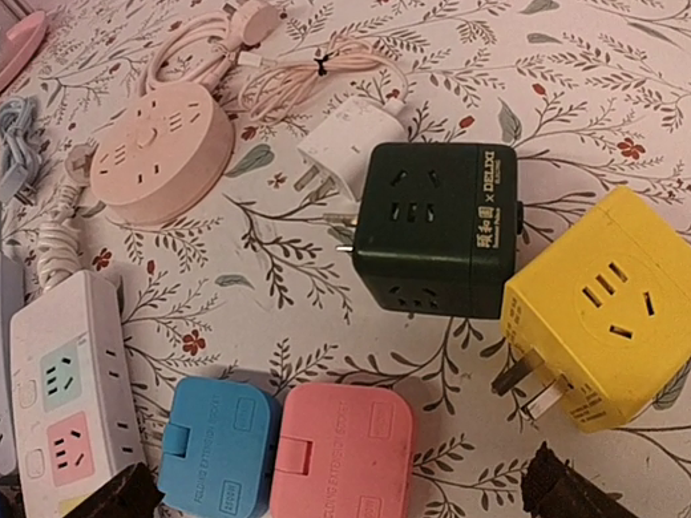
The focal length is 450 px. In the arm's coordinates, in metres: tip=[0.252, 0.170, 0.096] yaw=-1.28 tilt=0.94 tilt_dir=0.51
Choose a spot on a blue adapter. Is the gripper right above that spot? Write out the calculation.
Blue adapter: at (219, 441)
Going straight down, the gripper lands at: (397, 481)
Gap right in the image ≈ -0.077 m
Gap up in the image ≈ 0.018 m
Image right, in the arm's axes = (cos(yaw), sin(yaw)) = (cos(-1.28), sin(-1.28)) = (0.287, -0.958)
Image up, in the arm's axes = (-sin(yaw), cos(yaw)) = (0.958, 0.287)
Move = gap right · image right + gap up · image up = -0.077 · (0.287, -0.958) + 0.018 · (0.958, 0.287) = (-0.005, 0.079) m
New position = tip + move = (0.252, 0.170) + (-0.005, 0.079) = (0.247, 0.249) m
Distance to move = √((-0.005)² + 0.079²) = 0.079 m
Lined up (within 0.02 m)? 0.079 ≥ 0.02, so no
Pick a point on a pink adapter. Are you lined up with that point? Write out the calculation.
Pink adapter: at (340, 488)
Going straight down, the gripper lands at: (397, 481)
Gap right in the image ≈ -0.022 m
Gap up in the image ≈ -0.002 m
Image right, in the arm's axes = (cos(yaw), sin(yaw)) = (cos(-1.28), sin(-1.28)) = (0.287, -0.958)
Image up, in the arm's axes = (-sin(yaw), cos(yaw)) = (0.958, 0.287)
Move = gap right · image right + gap up · image up = -0.022 · (0.287, -0.958) + (-0.002) · (0.958, 0.287) = (-0.008, 0.021) m
New position = tip + move = (0.252, 0.170) + (-0.008, 0.021) = (0.244, 0.191) m
Distance to move = √((-0.008)² + 0.021²) = 0.022 m
Lined up (within 0.02 m)? 0.022 ≥ 0.02, so no
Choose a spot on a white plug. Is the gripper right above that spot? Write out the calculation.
White plug: at (338, 149)
Going straight down, the gripper lands at: (397, 481)
Gap right in the image ≈ -0.015 m
Gap up in the image ≈ 0.151 m
Image right, in the arm's axes = (cos(yaw), sin(yaw)) = (cos(-1.28), sin(-1.28)) = (0.287, -0.958)
Image up, in the arm's axes = (-sin(yaw), cos(yaw)) = (0.958, 0.287)
Move = gap right · image right + gap up · image up = -0.015 · (0.287, -0.958) + 0.151 · (0.958, 0.287) = (0.140, 0.058) m
New position = tip + move = (0.252, 0.170) + (0.140, 0.058) = (0.392, 0.228) m
Distance to move = √(0.140² + 0.058²) = 0.152 m
Lined up (within 0.02 m)? 0.152 ≥ 0.02, so no
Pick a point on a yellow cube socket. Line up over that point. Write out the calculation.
Yellow cube socket: at (618, 302)
Going straight down, the gripper lands at: (397, 481)
Gap right in the image ≈ 0.080 m
Gap up in the image ≈ 0.045 m
Image right, in the arm's axes = (cos(yaw), sin(yaw)) = (cos(-1.28), sin(-1.28)) = (0.287, -0.958)
Image up, in the arm's axes = (-sin(yaw), cos(yaw)) = (0.958, 0.287)
Move = gap right · image right + gap up · image up = 0.080 · (0.287, -0.958) + 0.045 · (0.958, 0.287) = (0.066, -0.064) m
New position = tip + move = (0.252, 0.170) + (0.066, -0.064) = (0.318, 0.106) m
Distance to move = √(0.066² + (-0.064)²) = 0.092 m
Lined up before moving (within 0.02 m)? 0.092 ≥ 0.02, so no
